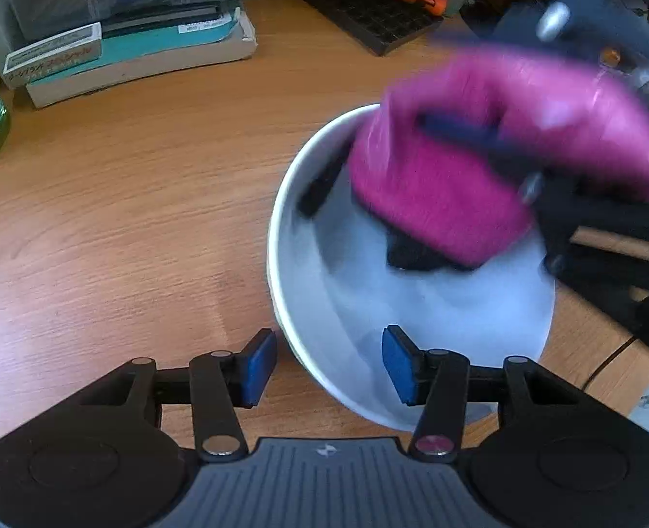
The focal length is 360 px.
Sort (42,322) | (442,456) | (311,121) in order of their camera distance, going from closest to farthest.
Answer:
(442,456), (42,322), (311,121)

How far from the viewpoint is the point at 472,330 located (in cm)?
17.1

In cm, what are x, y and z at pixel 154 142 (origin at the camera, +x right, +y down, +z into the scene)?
(-9.3, -6.6, 17.6)

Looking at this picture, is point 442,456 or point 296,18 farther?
point 296,18

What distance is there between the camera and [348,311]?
0.17 meters

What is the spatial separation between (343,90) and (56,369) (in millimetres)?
230

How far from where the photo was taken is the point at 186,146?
18.1cm

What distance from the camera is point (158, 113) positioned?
0.18 meters

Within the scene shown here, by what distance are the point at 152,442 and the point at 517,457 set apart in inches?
2.77

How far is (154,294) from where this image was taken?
0.16 m

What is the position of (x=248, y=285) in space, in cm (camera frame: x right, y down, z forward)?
(-3.7, 1.1, 17.4)

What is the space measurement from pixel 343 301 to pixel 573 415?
4.77 inches

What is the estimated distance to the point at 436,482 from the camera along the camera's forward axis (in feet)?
0.17

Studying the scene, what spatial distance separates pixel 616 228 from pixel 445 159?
0.07 metres

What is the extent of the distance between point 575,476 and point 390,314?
0.14 meters

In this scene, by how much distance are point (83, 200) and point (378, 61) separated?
213mm

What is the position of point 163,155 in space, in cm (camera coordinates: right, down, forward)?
(-8.7, -5.8, 17.6)

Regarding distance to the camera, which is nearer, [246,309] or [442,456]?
[442,456]

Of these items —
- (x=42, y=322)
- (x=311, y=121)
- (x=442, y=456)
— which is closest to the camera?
(x=442, y=456)

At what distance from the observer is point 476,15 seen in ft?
1.01

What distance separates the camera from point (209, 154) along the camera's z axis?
184 mm

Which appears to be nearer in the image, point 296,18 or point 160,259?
point 160,259

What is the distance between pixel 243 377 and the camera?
0.10m
